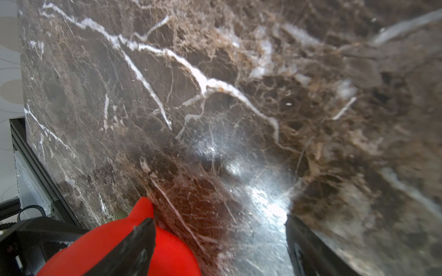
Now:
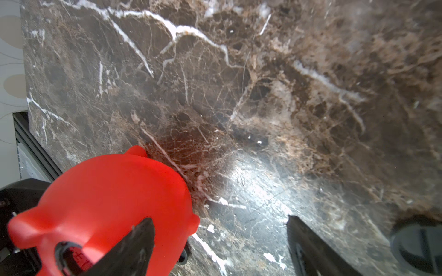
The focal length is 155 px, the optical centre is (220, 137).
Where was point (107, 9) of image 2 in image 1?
[118, 36]
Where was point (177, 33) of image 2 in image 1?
[207, 87]
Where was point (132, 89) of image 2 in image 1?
[143, 134]
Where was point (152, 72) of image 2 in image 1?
[170, 123]
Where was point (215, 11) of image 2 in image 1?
[267, 72]
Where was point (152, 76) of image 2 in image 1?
[170, 127]
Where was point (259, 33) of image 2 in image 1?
[332, 117]
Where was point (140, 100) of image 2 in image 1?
[153, 150]
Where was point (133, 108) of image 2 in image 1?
[143, 155]
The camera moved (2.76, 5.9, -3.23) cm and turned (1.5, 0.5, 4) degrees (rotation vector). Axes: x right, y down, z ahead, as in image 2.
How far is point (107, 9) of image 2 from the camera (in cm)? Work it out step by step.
Match in image 1: (118, 36)
Lens distortion: small, but non-square pixels can throw off triangulation
Estimated depth ~ 17.1 cm
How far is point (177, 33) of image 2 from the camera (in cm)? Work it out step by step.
Match in image 1: (207, 87)
Lens distortion: small, but non-square pixels can throw off triangulation
Estimated depth ~ 14.0 cm
